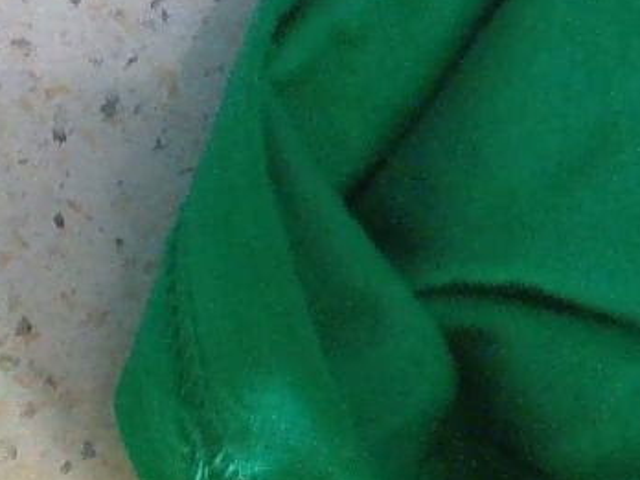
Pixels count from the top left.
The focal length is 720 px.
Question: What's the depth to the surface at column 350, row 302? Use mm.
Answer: 87 millimeters

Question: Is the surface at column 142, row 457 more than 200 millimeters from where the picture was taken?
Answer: no

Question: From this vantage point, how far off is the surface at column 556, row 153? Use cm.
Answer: 9.5 centimeters

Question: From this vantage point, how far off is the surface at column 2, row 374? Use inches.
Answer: 3.6 inches

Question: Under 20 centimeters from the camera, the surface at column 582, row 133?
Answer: yes

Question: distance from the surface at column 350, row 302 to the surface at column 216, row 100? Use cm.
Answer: 3.4 centimeters

